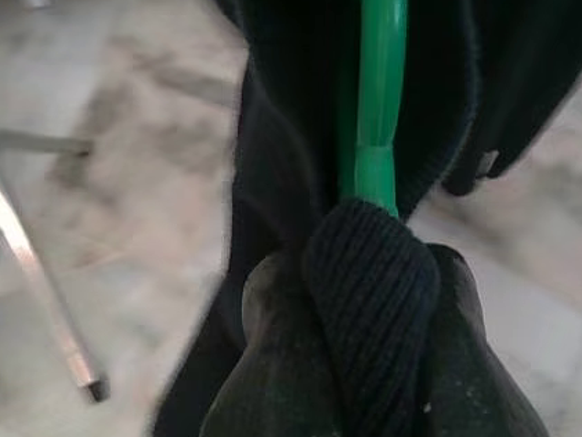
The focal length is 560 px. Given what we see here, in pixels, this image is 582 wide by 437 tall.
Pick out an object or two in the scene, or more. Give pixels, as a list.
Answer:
- green hanger [378, 79]

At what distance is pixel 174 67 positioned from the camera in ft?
3.378

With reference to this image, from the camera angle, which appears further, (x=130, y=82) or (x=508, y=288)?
(x=130, y=82)

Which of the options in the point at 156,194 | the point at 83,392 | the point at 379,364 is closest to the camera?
the point at 379,364

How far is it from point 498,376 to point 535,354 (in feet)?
2.522

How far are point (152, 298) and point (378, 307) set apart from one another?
2.532 ft

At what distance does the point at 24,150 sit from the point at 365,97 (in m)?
0.750

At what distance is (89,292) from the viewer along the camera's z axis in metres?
0.812

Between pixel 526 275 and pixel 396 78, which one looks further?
pixel 526 275

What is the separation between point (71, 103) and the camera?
3.291ft

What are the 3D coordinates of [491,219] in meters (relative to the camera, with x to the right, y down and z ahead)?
(0.306, 0.002, 0.835)

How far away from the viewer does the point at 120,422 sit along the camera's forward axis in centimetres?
71.4

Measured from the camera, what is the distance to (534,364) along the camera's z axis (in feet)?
2.403

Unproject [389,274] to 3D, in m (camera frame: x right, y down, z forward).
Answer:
(0.011, 0.007, 0.064)

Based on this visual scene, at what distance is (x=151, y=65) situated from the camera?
103.6cm

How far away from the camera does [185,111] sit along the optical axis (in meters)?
0.972

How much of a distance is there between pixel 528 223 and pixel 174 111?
23.96 inches

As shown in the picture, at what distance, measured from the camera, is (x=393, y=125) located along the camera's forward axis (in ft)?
0.268
